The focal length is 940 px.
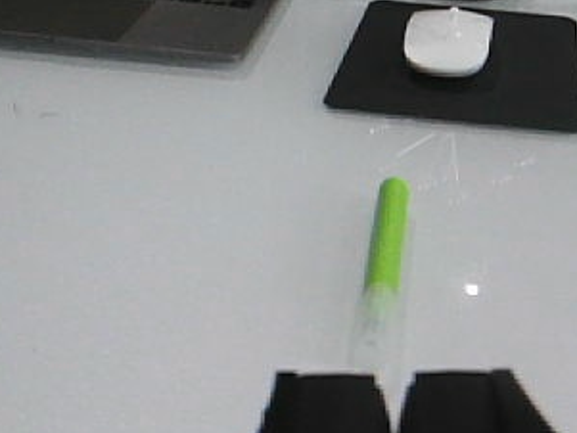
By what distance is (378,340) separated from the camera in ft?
1.29

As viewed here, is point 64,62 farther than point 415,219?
Yes

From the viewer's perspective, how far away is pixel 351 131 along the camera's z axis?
0.56 metres

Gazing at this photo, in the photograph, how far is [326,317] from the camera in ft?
1.33

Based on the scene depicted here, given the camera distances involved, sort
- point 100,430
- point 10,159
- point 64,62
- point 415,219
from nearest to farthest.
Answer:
point 100,430 → point 415,219 → point 10,159 → point 64,62

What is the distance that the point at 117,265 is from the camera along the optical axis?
0.44 m

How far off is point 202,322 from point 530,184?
0.20 m

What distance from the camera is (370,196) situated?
492 mm

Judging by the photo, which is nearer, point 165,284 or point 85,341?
point 85,341

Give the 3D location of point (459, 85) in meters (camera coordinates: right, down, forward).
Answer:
(0.111, -0.086, 0.608)

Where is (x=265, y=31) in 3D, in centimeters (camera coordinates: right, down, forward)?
(-1.7, -13.5, 69.0)

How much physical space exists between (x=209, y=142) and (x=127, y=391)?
20.5cm

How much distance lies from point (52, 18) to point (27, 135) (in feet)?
0.53

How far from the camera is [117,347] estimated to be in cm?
39.1

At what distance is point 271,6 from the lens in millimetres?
712

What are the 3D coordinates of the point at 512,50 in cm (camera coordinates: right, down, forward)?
(16.1, -11.9, 66.3)

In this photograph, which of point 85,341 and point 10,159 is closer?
point 85,341

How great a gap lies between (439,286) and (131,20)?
14.01 inches

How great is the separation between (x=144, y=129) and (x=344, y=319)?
8.22 inches

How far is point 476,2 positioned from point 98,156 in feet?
1.22

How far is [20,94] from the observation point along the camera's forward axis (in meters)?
0.59

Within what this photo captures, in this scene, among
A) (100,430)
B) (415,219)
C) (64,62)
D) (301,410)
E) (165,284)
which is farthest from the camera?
(64,62)

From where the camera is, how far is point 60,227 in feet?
1.53
